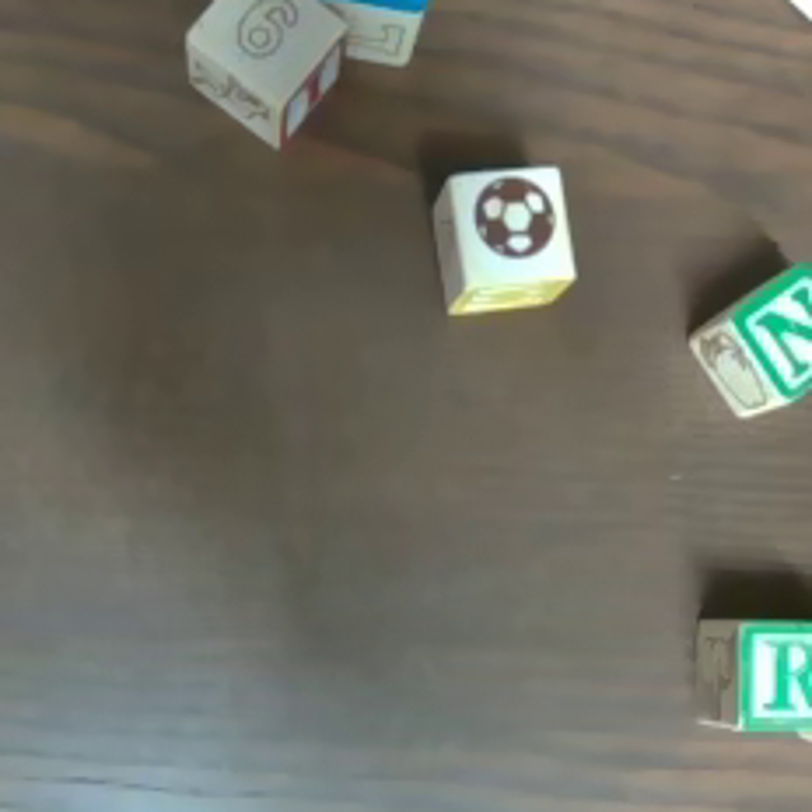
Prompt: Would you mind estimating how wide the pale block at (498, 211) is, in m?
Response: around 0.034 m

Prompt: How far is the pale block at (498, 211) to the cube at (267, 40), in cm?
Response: around 7.3 cm

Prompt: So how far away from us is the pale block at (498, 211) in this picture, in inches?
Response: around 11.6 in

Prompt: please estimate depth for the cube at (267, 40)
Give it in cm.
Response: around 28.8 cm

